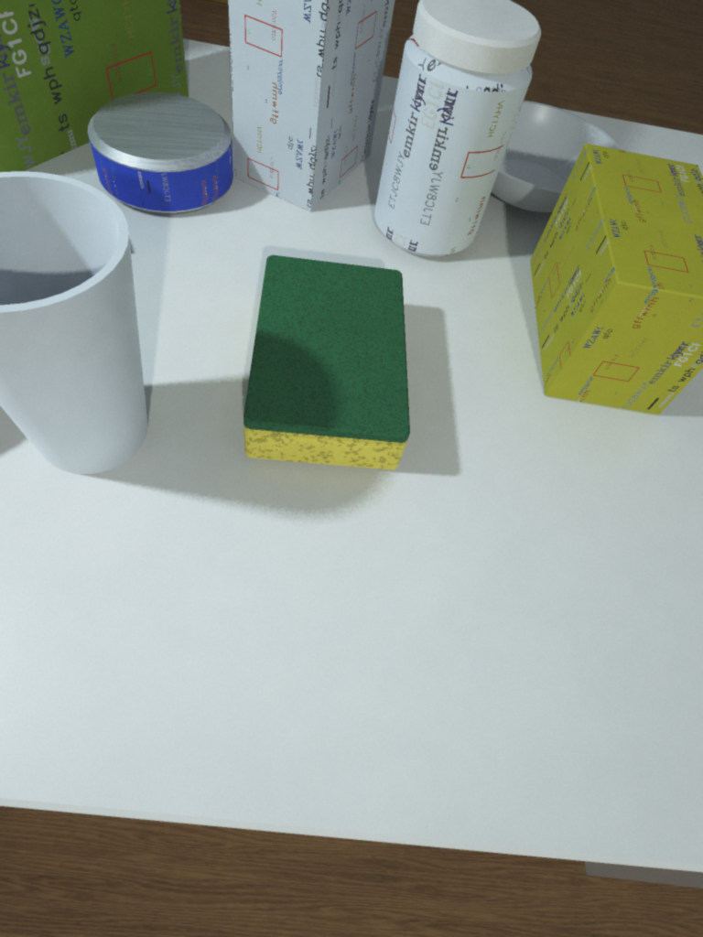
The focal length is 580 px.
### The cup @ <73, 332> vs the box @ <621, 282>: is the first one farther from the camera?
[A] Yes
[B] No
[B] No

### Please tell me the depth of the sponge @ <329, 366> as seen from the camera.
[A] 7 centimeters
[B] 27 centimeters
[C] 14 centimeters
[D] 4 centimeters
[B] 27 centimeters

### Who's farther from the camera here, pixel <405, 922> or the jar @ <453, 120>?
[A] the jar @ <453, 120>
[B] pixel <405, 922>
[B] pixel <405, 922>

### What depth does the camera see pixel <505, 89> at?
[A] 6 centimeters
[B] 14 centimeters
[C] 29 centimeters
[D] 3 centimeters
[C] 29 centimeters

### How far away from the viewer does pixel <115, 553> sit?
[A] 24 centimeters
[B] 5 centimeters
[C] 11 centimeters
[A] 24 centimeters

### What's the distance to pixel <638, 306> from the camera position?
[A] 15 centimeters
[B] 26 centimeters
[B] 26 centimeters

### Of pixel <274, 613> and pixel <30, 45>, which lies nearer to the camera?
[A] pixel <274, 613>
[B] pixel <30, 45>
[A] pixel <274, 613>

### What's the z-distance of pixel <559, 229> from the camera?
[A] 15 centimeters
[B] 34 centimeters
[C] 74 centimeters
[B] 34 centimeters

